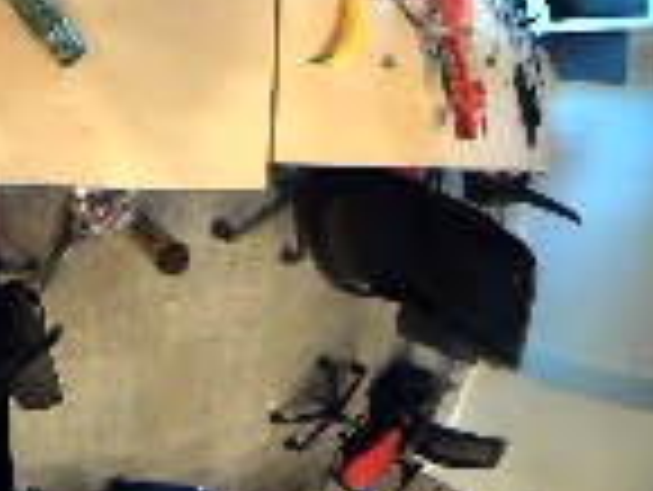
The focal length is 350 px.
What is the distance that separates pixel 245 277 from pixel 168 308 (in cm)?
27.6

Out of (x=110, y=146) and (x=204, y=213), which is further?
(x=204, y=213)

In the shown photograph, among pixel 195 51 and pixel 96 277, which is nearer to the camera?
pixel 195 51

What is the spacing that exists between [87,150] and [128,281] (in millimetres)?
784

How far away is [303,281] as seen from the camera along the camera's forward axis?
4.541 ft

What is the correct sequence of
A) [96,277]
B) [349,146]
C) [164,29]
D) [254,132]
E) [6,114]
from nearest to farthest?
[6,114] < [164,29] < [254,132] < [349,146] < [96,277]

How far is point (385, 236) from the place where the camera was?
33.05 inches

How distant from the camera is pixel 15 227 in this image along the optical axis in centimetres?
66.1

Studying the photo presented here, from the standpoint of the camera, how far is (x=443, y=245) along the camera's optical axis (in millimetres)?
761

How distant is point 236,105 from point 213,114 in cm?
3.0

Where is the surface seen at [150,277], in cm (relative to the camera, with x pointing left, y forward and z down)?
(50.3, 97.8, 11.9)

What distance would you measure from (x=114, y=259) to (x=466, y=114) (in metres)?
0.945

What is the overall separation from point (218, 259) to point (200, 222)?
141 mm

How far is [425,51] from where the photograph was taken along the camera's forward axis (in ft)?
1.970

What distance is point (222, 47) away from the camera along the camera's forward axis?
12.63 inches

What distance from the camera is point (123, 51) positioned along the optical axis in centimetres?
25.3

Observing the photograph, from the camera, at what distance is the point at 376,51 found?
1.675ft

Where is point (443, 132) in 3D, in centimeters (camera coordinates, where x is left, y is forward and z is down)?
(-24.4, 69.9, -20.8)

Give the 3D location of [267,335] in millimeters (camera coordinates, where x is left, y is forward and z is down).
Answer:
(200, 1346, 340)

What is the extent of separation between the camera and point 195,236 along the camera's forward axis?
1.035 metres

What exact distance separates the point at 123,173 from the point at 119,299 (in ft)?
2.595

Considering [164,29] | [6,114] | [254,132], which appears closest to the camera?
[6,114]
